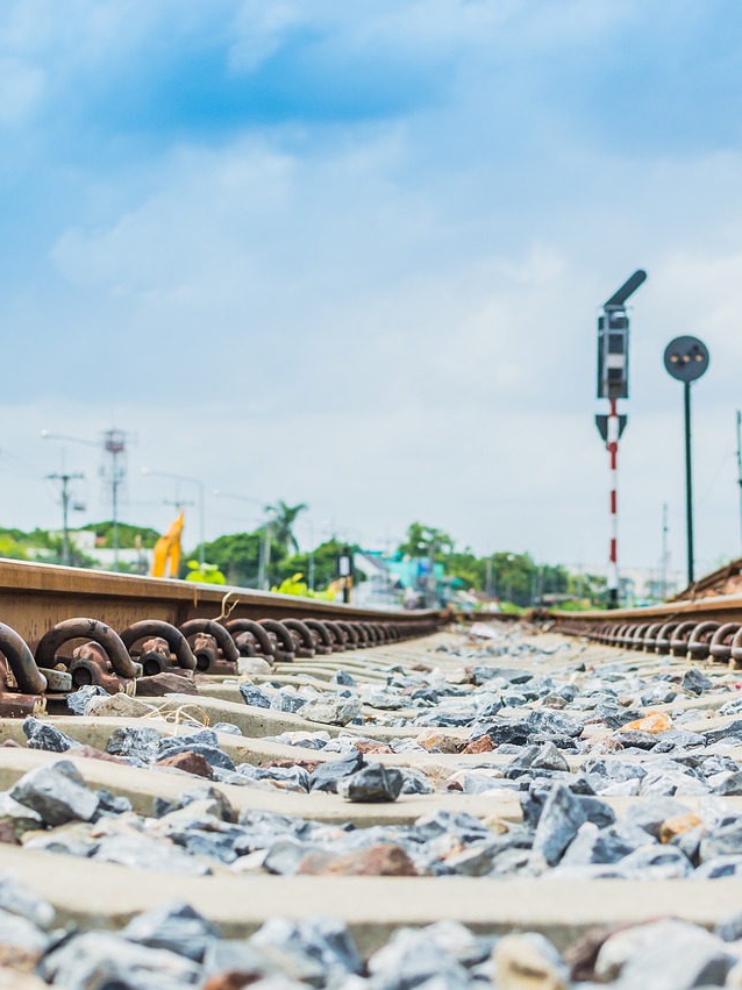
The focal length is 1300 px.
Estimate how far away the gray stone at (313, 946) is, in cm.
152.5
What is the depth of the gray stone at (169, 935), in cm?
150.5
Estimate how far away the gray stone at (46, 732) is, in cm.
293.6
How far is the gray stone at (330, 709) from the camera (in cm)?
462.1
